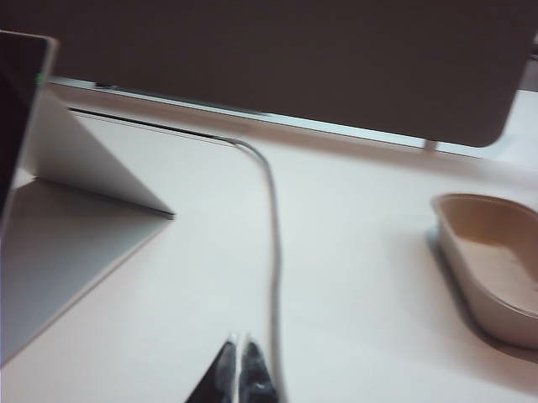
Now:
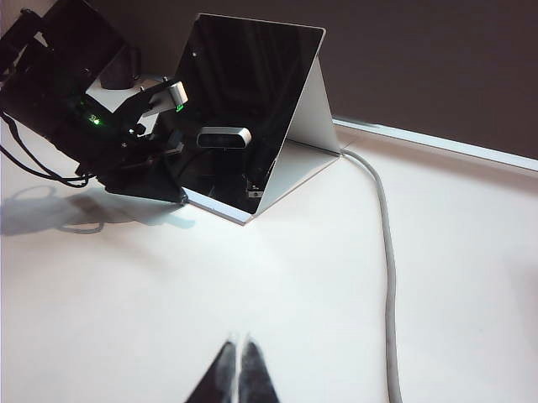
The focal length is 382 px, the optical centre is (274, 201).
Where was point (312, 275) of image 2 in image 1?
[201, 268]
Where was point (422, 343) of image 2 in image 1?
[306, 317]
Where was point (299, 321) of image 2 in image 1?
[186, 316]
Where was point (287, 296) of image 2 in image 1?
[173, 293]
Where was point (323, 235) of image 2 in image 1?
[213, 227]
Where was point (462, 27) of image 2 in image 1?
[333, 15]
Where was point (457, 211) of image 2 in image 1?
[341, 189]
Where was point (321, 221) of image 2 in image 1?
[212, 213]
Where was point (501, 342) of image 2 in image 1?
[376, 303]
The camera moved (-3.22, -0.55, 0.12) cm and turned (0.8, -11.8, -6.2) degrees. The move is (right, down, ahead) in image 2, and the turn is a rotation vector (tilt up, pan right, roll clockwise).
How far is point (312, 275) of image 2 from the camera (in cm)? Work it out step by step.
Match in image 1: (201, 268)
Lens distortion: small
With the camera's turn undone = (201, 268) rotated by (-0.8, 11.8, 6.2) degrees = (273, 268)
Parallax in x = 273 - 312 = -39 px
Pixels from centre = 273 - 274 = -1 px
Depth = (focal length * move right - pixels from centre * move ahead) / parallax = (382 * (-3.22) - (-1) * 0.12) / (-39) = (-1230.04 - (-0.12)) / (-39) = -1229.92 / (-39) = 31.5 cm
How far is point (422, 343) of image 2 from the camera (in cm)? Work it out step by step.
Match in image 1: (306, 317)
Lens distortion: small
With the camera's turn undone = (306, 317) rotated by (-0.8, 11.8, 6.2) degrees = (374, 334)
Parallax in x = 374 - 422 = -48 px
Pixels from centre = 374 - 274 = 100 px
Depth = (focal length * move right - pixels from centre * move ahead) / parallax = (382 * (-3.22) - 100 * 0.12) / (-48) = (-1230.04 - 12) / (-48) = -1242.04 / (-48) = 25.9 cm
